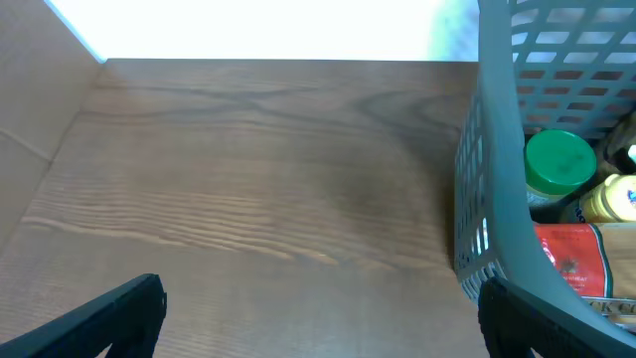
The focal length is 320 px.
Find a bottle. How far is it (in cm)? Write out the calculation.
Pixel: (559, 158)
Opposite edges: (558, 131), (562, 197)
Apparent size = sqrt((562 - 558)**2 + (197 - 131)**2) = 66 px
True size ~ 7.2 cm
Distance from the camera = focal length * true size / apparent size = 320 * 7.2 / 66 = 34.9 cm
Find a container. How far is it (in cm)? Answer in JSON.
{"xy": [542, 89], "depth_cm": 35.0}
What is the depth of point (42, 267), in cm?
47.6
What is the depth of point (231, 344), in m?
0.398
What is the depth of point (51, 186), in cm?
53.6
